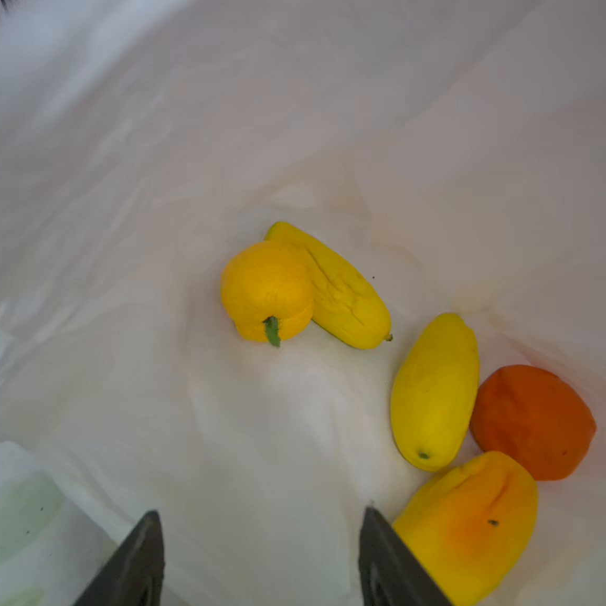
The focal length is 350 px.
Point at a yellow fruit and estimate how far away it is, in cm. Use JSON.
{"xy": [349, 312], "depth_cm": 26.5}
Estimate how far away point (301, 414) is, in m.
0.241
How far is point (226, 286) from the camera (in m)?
0.236
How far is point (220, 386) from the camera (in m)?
0.231
